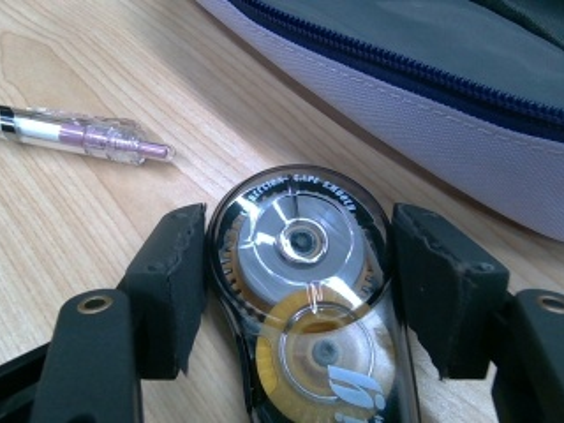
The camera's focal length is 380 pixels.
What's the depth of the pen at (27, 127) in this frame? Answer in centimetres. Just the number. 12.4
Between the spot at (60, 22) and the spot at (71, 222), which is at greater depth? spot at (60, 22)
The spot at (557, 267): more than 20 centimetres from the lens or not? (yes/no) no
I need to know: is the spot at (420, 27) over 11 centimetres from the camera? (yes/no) yes
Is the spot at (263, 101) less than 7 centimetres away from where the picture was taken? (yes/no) no
